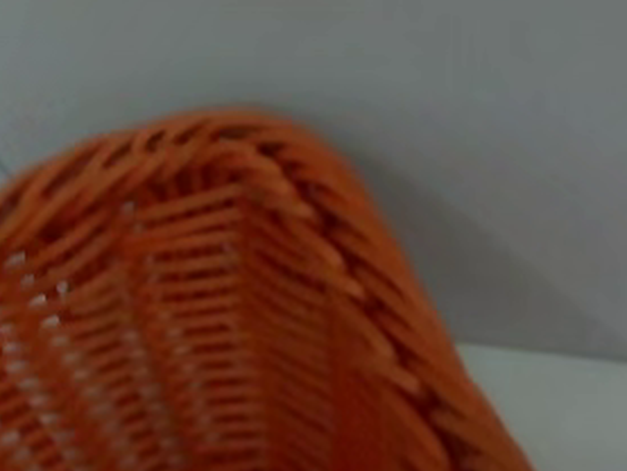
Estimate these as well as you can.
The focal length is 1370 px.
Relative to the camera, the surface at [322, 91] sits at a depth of 26.8cm.
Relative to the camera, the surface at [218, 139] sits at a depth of 28.2cm.
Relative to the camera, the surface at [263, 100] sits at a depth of 27.8cm.
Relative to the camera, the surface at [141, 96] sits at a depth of 29.1cm.
